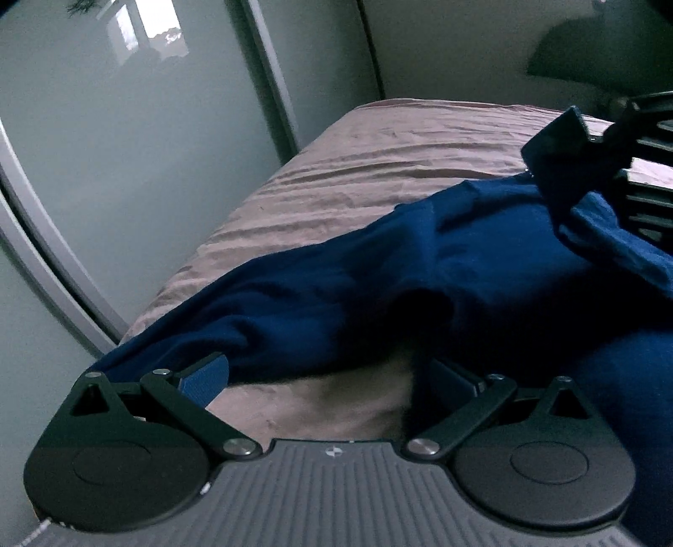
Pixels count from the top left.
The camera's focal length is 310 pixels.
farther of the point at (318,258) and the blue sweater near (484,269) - The point at (318,258).
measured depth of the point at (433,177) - 338 mm.
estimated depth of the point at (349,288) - 236 mm.
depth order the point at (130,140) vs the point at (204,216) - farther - The point at (204,216).
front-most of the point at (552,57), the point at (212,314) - The point at (212,314).
